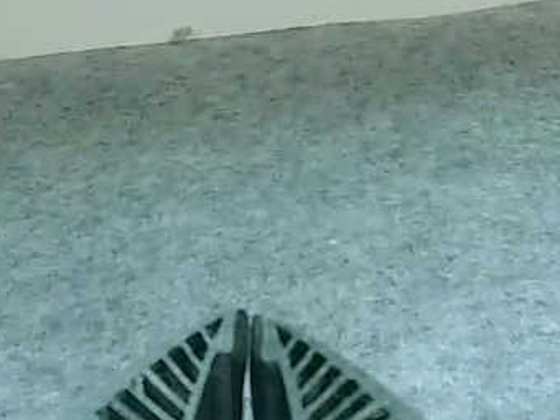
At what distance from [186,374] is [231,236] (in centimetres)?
18.8

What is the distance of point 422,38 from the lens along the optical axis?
41.9cm

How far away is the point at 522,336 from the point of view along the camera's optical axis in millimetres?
253

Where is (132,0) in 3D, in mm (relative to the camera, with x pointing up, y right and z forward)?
(118, -83, 419)

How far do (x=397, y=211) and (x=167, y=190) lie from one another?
0.101m

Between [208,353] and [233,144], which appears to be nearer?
[208,353]

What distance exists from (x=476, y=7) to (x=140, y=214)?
252 mm

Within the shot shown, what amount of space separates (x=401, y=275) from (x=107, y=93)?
0.199m

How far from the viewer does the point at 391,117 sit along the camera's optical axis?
36.1 centimetres

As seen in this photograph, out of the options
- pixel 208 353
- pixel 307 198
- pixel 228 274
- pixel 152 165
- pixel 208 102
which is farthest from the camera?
pixel 208 102

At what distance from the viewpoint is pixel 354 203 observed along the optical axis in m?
0.313

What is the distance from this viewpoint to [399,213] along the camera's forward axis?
1.006 ft

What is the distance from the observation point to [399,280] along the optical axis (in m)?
0.277

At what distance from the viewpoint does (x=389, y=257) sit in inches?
11.29

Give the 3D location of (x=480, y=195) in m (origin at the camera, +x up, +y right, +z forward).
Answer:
(0.006, 0.085, 0.312)

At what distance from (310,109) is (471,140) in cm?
8.1

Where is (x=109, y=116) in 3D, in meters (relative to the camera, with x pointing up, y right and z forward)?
(0.048, -0.086, 0.377)

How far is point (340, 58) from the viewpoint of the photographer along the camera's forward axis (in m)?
0.407

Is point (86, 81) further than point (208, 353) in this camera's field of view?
Yes

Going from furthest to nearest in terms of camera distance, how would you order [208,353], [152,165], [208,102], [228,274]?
[208,102], [152,165], [228,274], [208,353]

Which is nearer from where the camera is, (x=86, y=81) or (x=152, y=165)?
(x=152, y=165)

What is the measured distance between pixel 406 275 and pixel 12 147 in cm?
20.2

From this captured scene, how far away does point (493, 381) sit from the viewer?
24.0 cm
